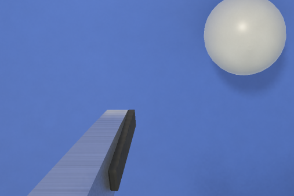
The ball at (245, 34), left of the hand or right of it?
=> right
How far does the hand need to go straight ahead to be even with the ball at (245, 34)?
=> approx. 9.4cm
